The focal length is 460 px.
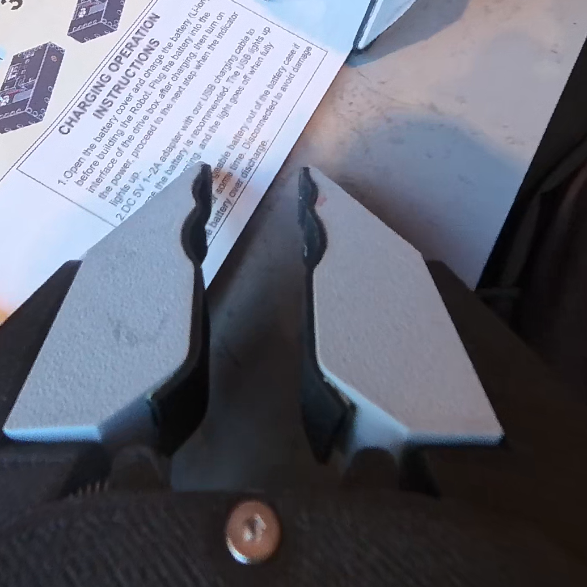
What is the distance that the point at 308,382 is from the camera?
0.08m

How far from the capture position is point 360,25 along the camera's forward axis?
0.16 m

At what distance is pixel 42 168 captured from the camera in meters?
0.14

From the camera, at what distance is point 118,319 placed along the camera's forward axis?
8.0cm

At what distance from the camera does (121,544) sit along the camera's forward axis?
53 mm

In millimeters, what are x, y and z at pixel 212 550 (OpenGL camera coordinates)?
(-9, -26, -54)

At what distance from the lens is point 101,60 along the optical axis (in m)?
0.15

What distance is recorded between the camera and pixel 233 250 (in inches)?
6.00

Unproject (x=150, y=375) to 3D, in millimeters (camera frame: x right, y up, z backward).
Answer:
(-23, -12, -73)

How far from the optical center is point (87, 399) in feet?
0.23

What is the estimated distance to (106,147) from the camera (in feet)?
0.47

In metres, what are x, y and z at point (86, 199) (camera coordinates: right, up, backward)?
(-0.069, 0.032, -0.141)
